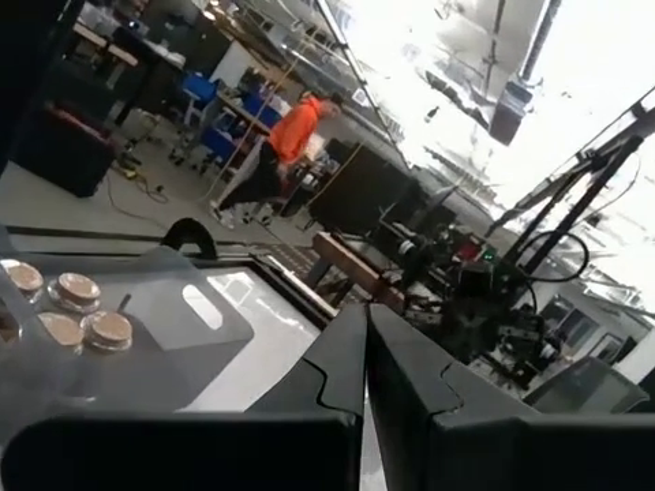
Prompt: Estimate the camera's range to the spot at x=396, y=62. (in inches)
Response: roughly 166.2in

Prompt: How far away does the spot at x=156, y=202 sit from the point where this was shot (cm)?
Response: roughly 354.4cm

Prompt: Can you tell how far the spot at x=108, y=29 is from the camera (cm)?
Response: roughly 354.0cm

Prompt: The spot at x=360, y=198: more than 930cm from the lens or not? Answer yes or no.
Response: no

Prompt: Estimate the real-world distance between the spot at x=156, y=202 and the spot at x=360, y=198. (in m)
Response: roughly 1.770m

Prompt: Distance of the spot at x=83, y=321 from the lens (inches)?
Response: roughly 12.1in

